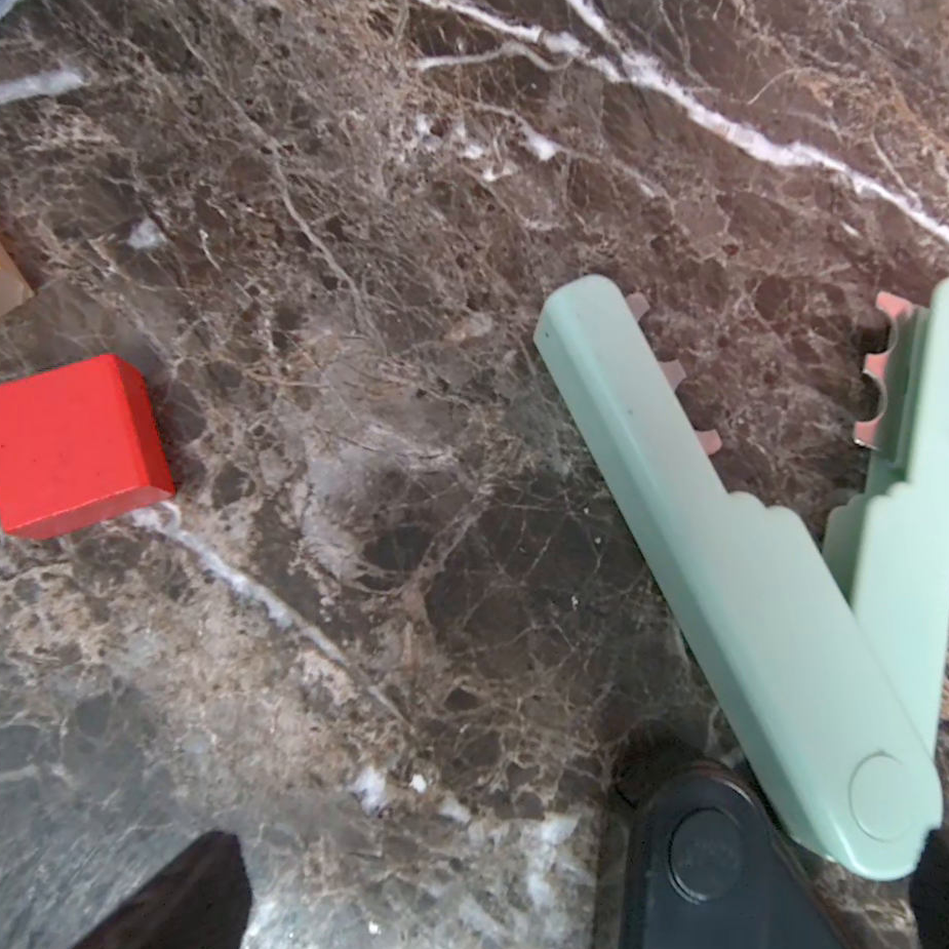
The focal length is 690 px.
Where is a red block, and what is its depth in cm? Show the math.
Location: (75, 462)
Opposite edges: (49, 371), (93, 522)
Size in pixels = √((93 - 49)² + (522 - 371)²) = 157 px
Physical size ≈ 3.2 cm
Distance from the camera = focal length · physical size / size in pixels = 690 · 3.2 / 157 = 14.1 cm
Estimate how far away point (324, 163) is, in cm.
18.5
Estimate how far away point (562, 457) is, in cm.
18.0
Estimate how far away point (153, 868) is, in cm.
14.9
